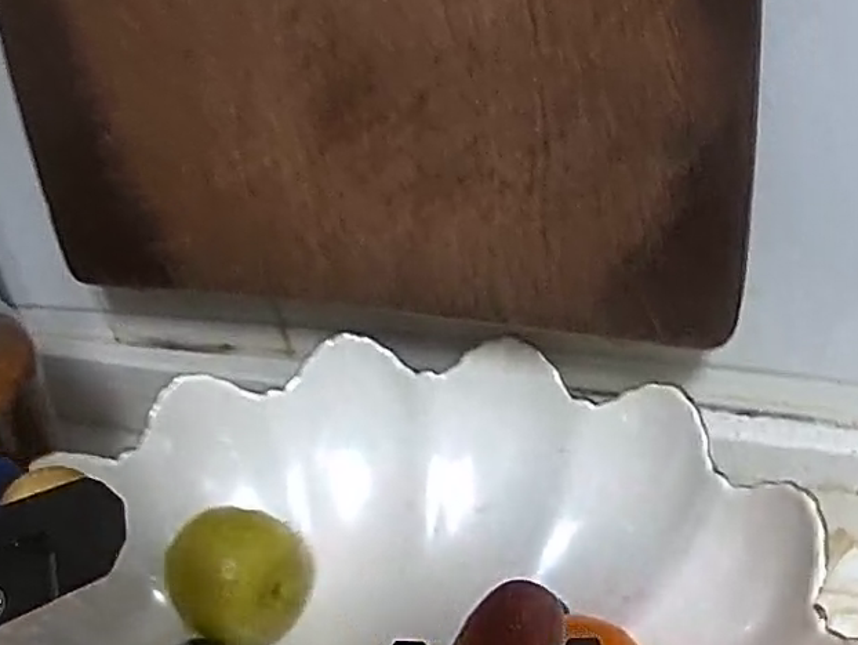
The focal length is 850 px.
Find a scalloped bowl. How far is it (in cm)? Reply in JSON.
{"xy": [424, 491], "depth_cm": 31.3}
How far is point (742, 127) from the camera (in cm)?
20.3
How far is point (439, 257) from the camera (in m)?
0.261
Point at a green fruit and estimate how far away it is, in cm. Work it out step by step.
Pixel: (240, 572)
Edge pixels: (170, 543), (302, 609)
Apparent span = √((302 − 170)² + (609 − 543)²) = 148 px
Real span ≈ 5.0 cm
Depth = focal length × real span ÷ apparent span = 850 × 5.0 ÷ 148 = 28.7 cm
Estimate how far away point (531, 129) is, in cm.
22.3
